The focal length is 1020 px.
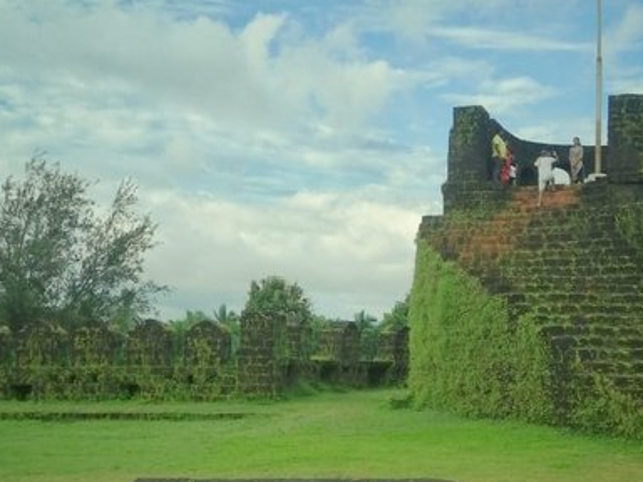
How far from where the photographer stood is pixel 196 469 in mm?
10612

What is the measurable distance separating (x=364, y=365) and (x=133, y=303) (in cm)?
1171

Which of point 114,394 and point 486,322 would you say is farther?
point 114,394

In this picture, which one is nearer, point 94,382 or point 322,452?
point 322,452

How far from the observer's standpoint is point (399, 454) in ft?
37.5

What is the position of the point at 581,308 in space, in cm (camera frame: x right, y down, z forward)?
(370, 96, 1447)

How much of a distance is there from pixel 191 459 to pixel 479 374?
16.5 feet

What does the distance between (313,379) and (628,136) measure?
981 cm

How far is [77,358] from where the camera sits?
69.7 feet

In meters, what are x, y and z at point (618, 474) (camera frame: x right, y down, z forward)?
(2.96, 2.33, 10.15)

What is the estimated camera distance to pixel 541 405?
1344cm

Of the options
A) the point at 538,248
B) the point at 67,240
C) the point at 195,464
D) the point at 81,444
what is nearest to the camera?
the point at 195,464

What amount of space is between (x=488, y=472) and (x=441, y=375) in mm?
5933

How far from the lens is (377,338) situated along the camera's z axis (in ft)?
87.8

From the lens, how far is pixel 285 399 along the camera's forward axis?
2095 cm

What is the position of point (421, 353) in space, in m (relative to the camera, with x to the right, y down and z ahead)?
(1.64, 1.86, 16.78)

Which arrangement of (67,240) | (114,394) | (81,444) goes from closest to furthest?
(81,444) < (114,394) < (67,240)

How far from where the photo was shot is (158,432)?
1524 centimetres

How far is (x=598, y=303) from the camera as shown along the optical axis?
14615 mm

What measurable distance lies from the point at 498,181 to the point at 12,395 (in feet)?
36.0

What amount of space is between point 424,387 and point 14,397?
374 inches

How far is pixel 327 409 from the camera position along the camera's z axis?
17819 millimetres

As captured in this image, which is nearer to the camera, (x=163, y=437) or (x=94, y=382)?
(x=163, y=437)
